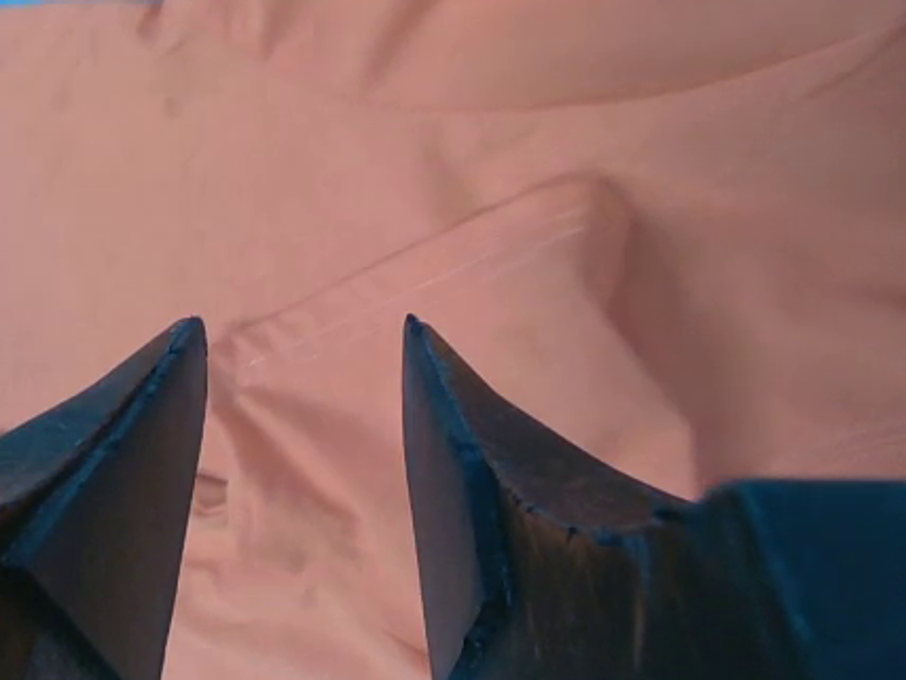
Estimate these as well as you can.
(1) Should the end effector go left or right so it's aligned with the pinched orange cloth at (494,62)?
Solution: right
(2) What is the remaining forward travel for the fingers to reach the pinched orange cloth at (494,62)?
Solution: roughly 9.8 cm
